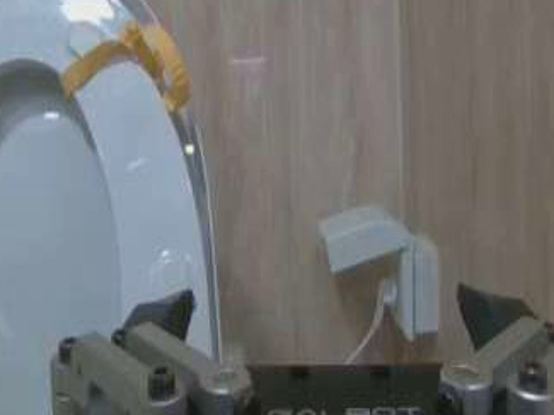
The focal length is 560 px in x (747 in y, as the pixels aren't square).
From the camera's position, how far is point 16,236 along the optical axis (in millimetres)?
578

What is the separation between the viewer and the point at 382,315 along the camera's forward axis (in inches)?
34.98

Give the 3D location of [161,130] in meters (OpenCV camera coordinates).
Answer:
(-0.112, -0.057, 0.538)

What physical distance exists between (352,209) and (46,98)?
0.457 meters

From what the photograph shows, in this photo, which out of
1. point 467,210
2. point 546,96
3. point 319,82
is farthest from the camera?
point 319,82

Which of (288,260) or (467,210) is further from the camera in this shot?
(288,260)

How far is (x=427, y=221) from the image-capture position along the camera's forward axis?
793 mm

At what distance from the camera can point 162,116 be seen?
0.540 m

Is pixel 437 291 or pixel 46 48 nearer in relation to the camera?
pixel 46 48

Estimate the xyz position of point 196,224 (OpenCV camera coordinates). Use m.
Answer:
(-0.074, 0.011, 0.523)

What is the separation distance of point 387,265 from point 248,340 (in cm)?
23.5

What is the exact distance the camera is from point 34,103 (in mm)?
577

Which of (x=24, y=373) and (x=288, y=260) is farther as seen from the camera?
(x=288, y=260)

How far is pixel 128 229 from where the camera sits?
0.522 metres

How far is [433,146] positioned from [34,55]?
19.63 inches

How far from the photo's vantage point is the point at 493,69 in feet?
1.880

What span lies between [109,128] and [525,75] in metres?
0.403

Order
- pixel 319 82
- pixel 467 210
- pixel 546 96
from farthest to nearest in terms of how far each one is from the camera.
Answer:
1. pixel 319 82
2. pixel 467 210
3. pixel 546 96

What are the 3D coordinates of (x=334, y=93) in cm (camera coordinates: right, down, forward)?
(9.2, -13.6, 86.1)

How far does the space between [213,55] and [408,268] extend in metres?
0.374

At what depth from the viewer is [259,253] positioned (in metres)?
0.875

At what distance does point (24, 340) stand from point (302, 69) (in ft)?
1.576

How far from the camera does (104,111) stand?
0.541m
